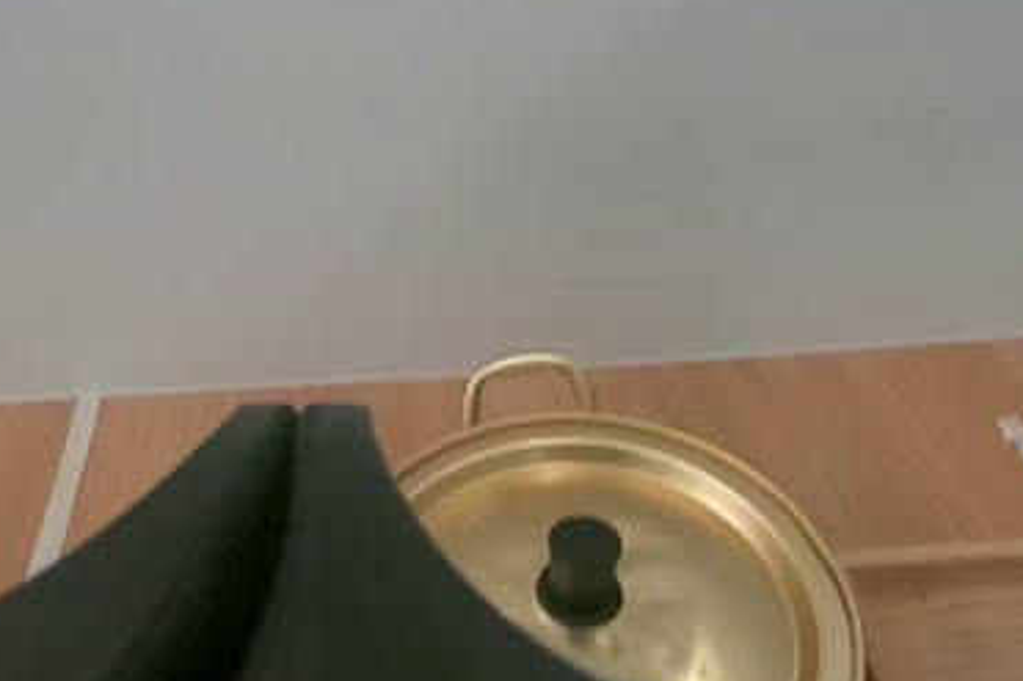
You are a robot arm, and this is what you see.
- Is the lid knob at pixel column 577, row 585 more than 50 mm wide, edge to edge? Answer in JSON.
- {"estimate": false}
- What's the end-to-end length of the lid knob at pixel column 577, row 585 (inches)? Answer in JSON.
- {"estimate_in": 1.3}
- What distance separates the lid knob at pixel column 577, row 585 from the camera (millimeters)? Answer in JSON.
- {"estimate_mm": 326}
